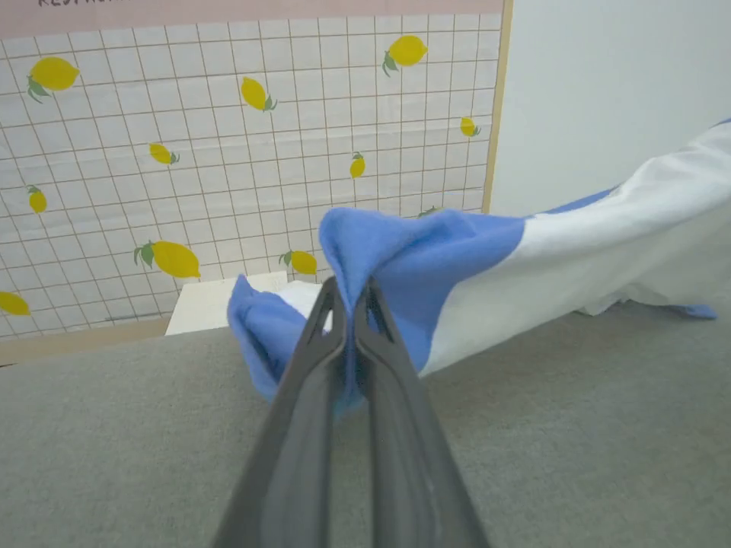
farthest of the point at 100,82 and the point at 34,285: The point at 34,285
farthest of the point at 282,178 and the point at 158,345: The point at 282,178
farthest of the point at 112,296 and the point at 563,417: The point at 112,296
distance camera to the point at 93,35: 52.3 centimetres
